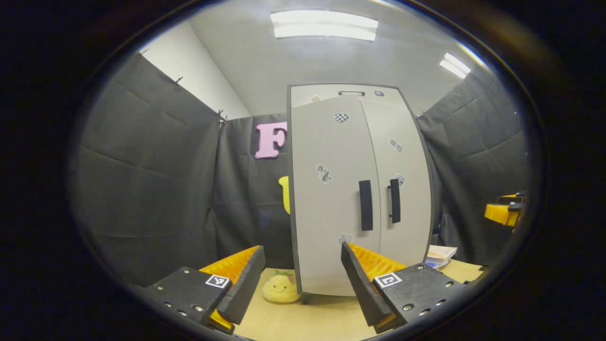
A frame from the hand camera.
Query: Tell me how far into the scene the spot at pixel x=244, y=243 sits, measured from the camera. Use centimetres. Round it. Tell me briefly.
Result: The camera sees the spot at pixel x=244, y=243 at a depth of 80 cm.
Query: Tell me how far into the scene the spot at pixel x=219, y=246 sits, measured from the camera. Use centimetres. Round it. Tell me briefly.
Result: The camera sees the spot at pixel x=219, y=246 at a depth of 80 cm.
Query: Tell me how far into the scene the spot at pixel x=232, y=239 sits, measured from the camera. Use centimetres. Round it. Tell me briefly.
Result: The camera sees the spot at pixel x=232, y=239 at a depth of 81 cm.
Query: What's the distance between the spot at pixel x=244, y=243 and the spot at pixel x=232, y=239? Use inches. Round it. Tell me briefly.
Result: From the spot at pixel x=244, y=243 to the spot at pixel x=232, y=239 it is 3 in.
